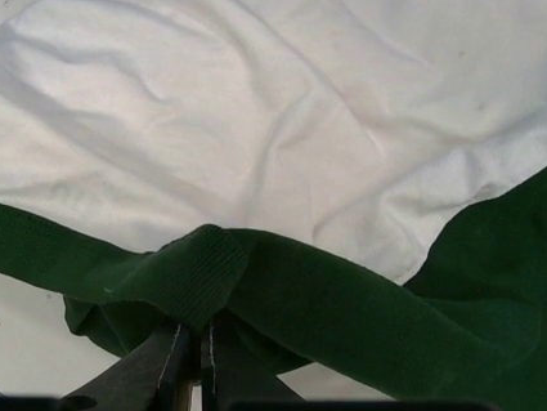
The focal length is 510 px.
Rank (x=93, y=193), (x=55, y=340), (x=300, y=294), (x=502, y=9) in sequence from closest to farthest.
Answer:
(x=300, y=294) → (x=93, y=193) → (x=502, y=9) → (x=55, y=340)

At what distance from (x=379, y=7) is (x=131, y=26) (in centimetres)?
11.9

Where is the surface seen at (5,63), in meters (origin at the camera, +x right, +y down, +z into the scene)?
(-0.122, -0.065, 0.225)

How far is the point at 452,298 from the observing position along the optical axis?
0.25 meters

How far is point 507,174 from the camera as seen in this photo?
0.21m

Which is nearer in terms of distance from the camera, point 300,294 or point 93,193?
point 300,294

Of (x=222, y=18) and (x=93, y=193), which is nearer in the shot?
(x=93, y=193)

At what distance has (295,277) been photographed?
16.8 cm

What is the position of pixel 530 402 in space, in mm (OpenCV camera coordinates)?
(125, 96, 248)

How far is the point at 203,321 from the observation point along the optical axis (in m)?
0.12

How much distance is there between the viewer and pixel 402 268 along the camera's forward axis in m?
0.22

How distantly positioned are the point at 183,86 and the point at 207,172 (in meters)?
0.04

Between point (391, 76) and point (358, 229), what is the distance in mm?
77

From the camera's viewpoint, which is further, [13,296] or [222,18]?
[13,296]

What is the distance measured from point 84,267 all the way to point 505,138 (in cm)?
17.8

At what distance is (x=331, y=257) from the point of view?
0.569ft

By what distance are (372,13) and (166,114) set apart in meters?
0.11

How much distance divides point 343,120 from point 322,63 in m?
0.03

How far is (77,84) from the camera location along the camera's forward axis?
227 mm

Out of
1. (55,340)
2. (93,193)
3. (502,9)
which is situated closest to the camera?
(93,193)

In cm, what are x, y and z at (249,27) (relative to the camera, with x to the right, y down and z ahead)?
(-1.2, -8.4, 24.8)

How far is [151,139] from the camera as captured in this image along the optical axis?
0.750 feet

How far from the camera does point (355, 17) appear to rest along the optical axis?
0.26 m
